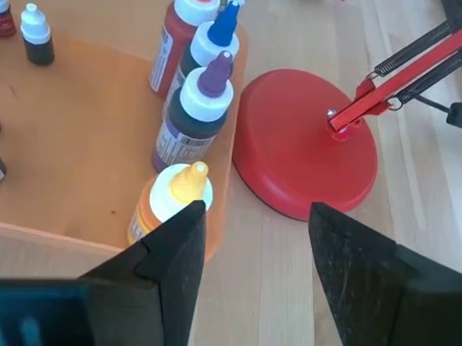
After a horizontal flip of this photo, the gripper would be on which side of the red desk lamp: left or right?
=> Right.
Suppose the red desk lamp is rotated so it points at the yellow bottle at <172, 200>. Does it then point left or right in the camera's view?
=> Left.
